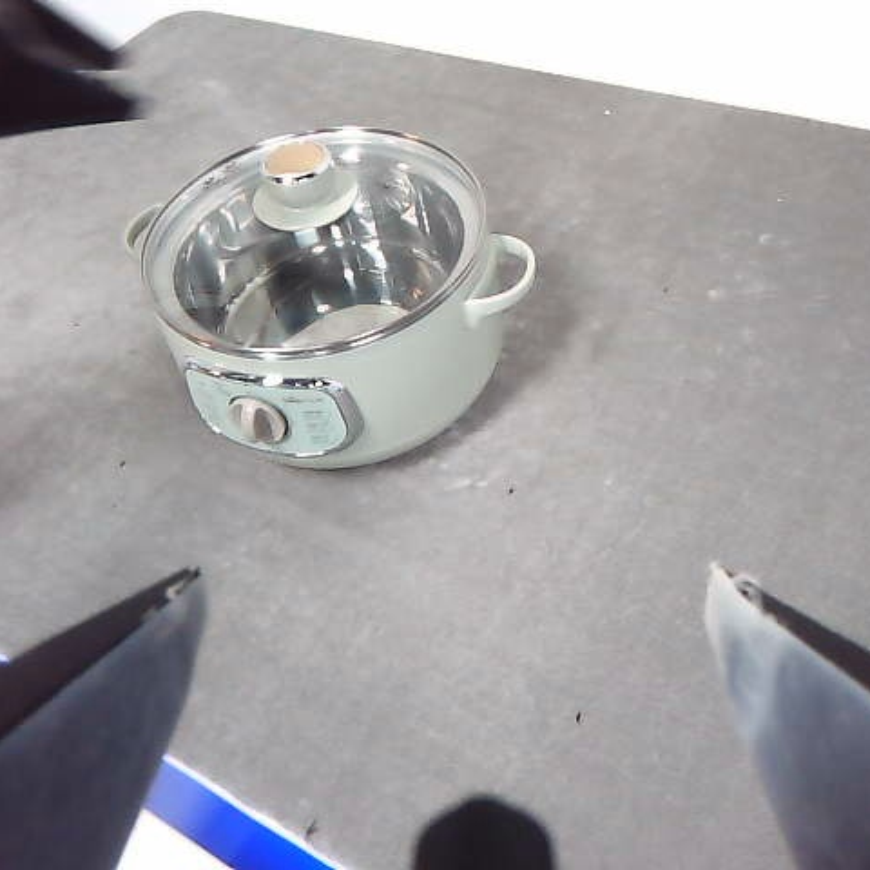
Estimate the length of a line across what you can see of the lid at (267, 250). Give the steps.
True span ≈ 23.2 cm
Edge pixels: (144, 269), (483, 218)
Apparent span = √((483 - 144)² + (269 - 218)²) = 343 px
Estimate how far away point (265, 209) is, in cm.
52.6
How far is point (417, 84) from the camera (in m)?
0.907
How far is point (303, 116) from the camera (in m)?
0.884
